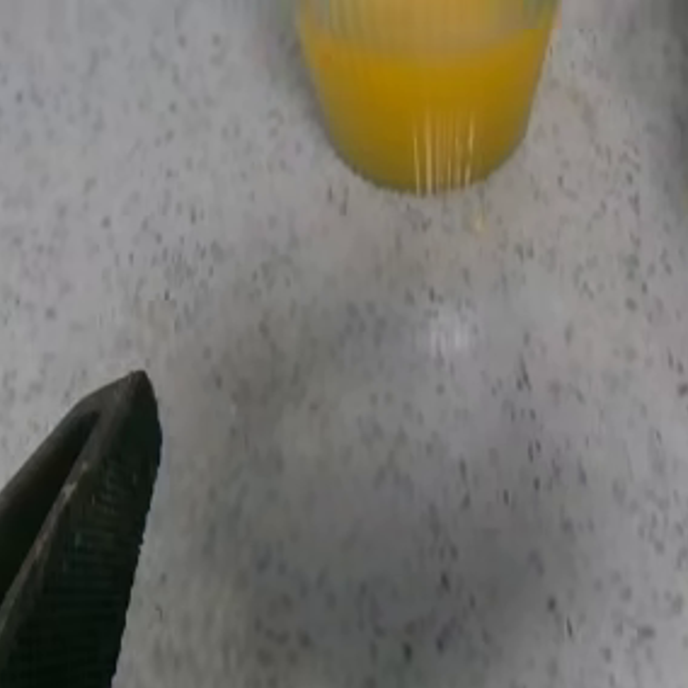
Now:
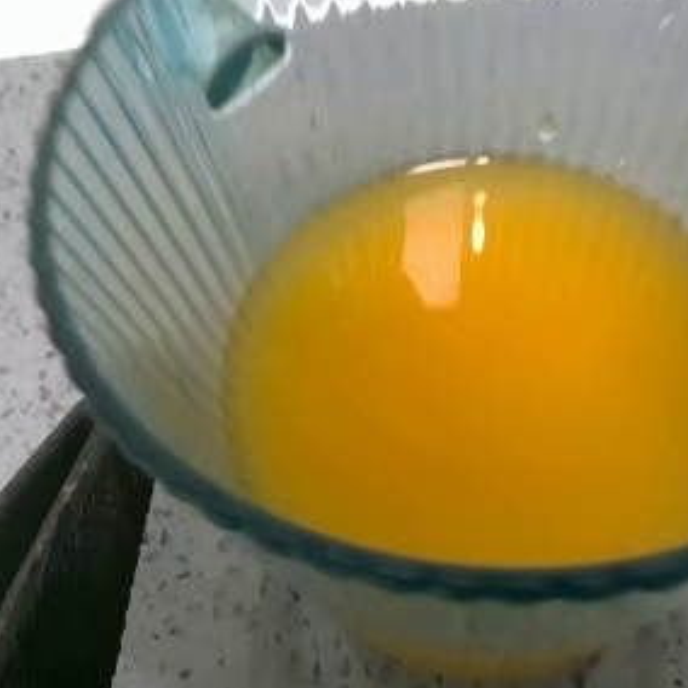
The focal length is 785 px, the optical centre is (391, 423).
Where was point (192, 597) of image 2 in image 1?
[255, 157]
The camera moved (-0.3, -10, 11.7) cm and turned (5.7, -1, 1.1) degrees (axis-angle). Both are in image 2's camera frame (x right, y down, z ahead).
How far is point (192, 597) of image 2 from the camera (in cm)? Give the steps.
Same point in image 1: (255, 157)
Lens distortion: small
Without the rotation = (255, 157) rotated by (-5.7, 1, -1.1) degrees = (268, 245)
Disparity in y = 245 - 597 = -352 px
Pixels from centre = 245 - 423 = -178 px
Depth = (focal length * move down - pixels from centre * move ahead) / disparity = (785 * (-10) - (-178) * 11.7) / (-352) = (-7850 - (-2082.6)) / (-352) = -5767.4 / (-352) = 16.4 cm
